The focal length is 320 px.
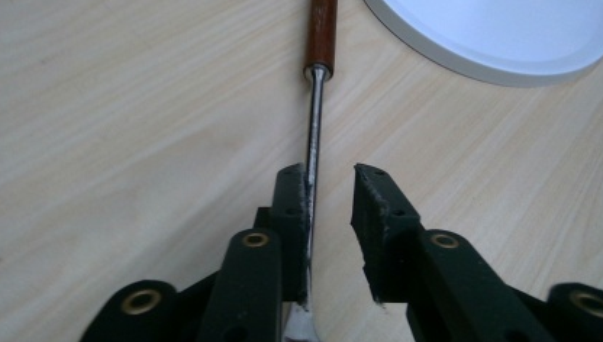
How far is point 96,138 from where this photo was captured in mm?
160

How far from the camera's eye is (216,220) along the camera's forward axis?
15.1 cm

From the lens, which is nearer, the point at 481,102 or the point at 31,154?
the point at 31,154

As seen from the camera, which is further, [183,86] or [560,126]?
[560,126]

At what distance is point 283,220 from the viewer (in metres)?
0.079

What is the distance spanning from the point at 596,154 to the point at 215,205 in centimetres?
23.4

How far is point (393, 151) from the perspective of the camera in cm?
17.8

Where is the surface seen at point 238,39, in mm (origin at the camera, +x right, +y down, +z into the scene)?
(-39, -81, 193)

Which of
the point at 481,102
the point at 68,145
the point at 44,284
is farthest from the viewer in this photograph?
the point at 481,102

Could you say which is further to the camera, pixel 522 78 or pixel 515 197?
pixel 522 78

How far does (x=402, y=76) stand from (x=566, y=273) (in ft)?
0.465

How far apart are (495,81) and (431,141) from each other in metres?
0.068

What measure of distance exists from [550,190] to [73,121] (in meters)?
0.267

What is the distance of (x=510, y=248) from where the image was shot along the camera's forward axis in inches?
6.52

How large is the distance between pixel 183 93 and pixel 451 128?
0.158 m

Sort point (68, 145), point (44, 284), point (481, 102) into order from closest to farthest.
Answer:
point (44, 284) < point (68, 145) < point (481, 102)

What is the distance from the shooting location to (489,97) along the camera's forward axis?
0.663 feet

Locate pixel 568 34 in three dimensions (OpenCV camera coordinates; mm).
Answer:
(190, -97, 221)

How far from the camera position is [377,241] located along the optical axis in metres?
0.081

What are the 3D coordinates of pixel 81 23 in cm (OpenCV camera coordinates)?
(-13.1, -8.8, 18.6)

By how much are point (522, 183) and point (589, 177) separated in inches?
1.85

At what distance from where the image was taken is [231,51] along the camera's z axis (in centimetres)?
19.0

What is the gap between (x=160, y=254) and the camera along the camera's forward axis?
143mm
